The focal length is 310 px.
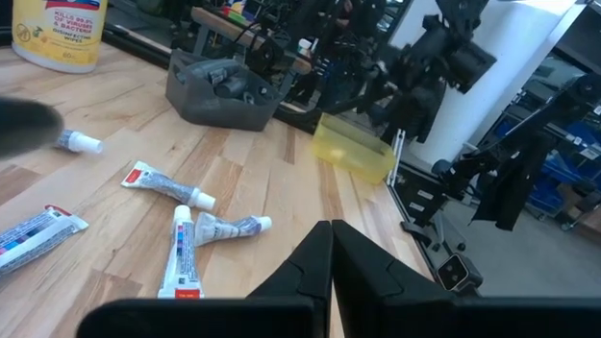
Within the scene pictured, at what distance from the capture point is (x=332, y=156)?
68.1 centimetres

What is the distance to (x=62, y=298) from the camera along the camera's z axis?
220 millimetres

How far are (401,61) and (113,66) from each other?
0.55 metres

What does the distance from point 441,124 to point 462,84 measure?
12.373 feet

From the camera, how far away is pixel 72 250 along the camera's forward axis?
0.834 feet

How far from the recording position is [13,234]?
0.23 metres

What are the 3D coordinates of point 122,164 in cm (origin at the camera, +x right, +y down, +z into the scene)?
(-21.2, -0.5, 37.3)

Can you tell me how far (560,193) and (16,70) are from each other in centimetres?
588.9

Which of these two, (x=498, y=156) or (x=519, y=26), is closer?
(x=498, y=156)

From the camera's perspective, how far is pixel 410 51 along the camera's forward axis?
0.57 m

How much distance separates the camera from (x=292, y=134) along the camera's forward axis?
0.74 m

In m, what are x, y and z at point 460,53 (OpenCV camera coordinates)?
(0.283, -0.205, 0.548)

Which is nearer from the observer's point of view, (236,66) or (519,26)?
(236,66)

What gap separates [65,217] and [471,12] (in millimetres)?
635

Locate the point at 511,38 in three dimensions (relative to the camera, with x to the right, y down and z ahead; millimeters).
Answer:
(2621, -1621, 3823)

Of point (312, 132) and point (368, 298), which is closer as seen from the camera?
point (368, 298)

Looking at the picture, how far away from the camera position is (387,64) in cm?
57.0

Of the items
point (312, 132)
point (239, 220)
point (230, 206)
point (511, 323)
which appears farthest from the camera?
point (312, 132)

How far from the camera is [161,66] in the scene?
73.6 cm

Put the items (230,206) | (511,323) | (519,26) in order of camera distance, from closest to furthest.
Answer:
(511,323), (230,206), (519,26)

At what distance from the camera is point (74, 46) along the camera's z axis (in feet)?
1.60

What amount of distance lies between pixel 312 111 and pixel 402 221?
0.36m

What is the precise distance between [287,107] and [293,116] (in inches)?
1.99
